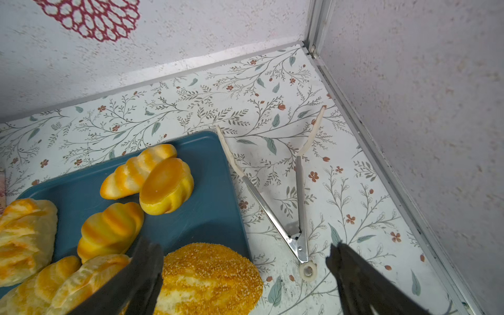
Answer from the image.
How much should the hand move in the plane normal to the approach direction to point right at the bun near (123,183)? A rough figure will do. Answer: 201 millimeters left / 79 millimeters down
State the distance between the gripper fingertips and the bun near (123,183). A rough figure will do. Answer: 277 millimeters
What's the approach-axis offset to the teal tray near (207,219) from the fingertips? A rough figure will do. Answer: 145 millimeters
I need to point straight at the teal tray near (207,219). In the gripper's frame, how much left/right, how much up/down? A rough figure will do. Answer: 65 millimeters left / 125 millimeters down
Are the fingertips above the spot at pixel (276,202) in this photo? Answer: no
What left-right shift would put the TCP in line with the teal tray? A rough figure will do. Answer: 65 millimeters left
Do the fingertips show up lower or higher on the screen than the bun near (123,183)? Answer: lower
